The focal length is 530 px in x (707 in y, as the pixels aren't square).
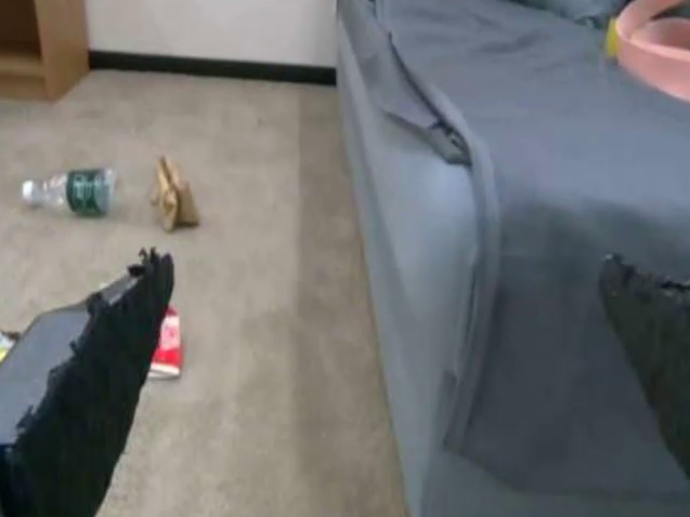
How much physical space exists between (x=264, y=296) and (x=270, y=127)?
0.696m

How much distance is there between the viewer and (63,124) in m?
1.348

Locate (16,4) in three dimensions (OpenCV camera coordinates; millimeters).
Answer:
(-1008, -585, 1624)

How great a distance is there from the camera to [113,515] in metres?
0.529

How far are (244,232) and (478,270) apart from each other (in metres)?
0.708

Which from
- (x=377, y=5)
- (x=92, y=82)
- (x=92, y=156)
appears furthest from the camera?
(x=92, y=82)

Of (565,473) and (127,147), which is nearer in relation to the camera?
(565,473)

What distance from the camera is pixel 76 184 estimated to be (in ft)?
3.161

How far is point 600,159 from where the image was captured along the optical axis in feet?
1.405

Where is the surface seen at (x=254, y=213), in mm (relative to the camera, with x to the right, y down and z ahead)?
(-183, -67, 1065)

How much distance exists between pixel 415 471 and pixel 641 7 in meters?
0.597

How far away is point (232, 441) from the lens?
61.6cm

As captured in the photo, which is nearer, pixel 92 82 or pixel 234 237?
pixel 234 237

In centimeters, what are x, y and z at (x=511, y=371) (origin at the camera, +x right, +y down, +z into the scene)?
(12.2, 6.2, 38.3)

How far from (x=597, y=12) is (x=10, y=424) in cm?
113.6

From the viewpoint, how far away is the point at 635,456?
1.365 ft

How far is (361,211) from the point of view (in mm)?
927

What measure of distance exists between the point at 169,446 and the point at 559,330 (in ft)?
1.446

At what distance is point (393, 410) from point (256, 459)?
17.0 centimetres

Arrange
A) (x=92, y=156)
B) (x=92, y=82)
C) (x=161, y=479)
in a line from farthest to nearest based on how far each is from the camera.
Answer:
(x=92, y=82) > (x=92, y=156) > (x=161, y=479)

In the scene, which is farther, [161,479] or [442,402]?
[161,479]

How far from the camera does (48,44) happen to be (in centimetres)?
145.3

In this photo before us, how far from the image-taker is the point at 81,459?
7.5cm
